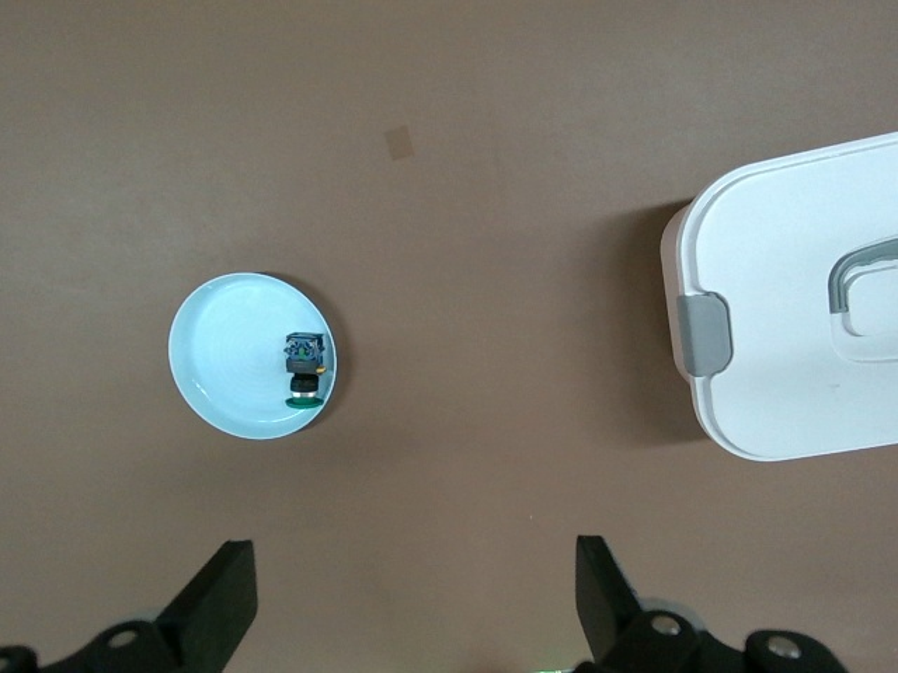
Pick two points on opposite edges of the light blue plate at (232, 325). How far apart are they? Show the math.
True size ≈ 18.3 cm
Edges: (252, 274), (252, 438)
Apparent size = 438 - 274 = 164 px
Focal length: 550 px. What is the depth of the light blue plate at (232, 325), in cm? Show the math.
Depth = focal length · true size / apparent size = 550 · 18.3 / 164 = 61.4 cm
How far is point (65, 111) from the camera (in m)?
0.562
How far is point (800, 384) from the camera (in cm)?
42.0
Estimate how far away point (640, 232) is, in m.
0.552
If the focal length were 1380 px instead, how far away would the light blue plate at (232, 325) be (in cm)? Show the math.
Depth = focal length · true size / apparent size = 1380 · 18.3 / 164 = 154.0 cm
